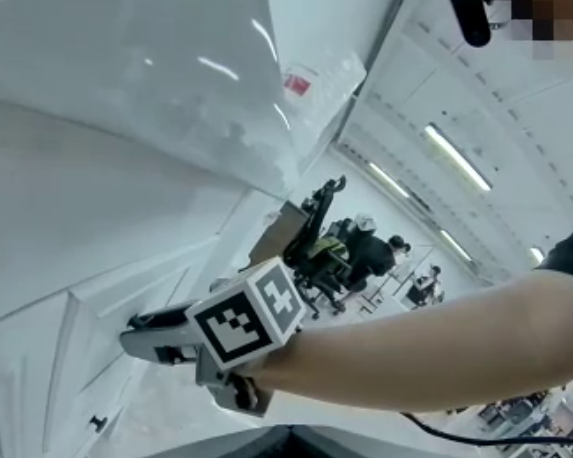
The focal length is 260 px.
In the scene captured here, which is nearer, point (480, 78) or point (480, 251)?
point (480, 78)

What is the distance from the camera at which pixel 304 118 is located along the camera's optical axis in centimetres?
93.5

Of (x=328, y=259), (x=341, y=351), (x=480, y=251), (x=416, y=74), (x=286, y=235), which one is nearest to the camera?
(x=341, y=351)

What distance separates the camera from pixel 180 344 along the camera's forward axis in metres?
0.23

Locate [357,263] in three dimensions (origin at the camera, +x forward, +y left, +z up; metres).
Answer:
(3.159, -0.855, -0.397)

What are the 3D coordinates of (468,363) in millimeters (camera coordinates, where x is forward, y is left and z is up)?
(175, -152, -104)

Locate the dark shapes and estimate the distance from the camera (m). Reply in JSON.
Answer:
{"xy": [341, 251], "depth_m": 2.363}

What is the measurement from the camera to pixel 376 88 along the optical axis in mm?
4085

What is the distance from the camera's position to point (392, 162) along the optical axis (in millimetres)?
5545

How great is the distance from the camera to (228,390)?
0.777ft

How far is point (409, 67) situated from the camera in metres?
3.06

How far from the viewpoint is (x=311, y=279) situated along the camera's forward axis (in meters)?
2.38

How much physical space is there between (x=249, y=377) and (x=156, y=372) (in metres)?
0.87

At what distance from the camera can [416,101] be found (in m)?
3.60

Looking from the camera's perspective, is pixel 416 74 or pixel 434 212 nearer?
pixel 416 74

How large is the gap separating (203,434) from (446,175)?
16.679ft

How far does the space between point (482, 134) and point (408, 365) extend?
399.6cm

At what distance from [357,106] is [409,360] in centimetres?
517.0
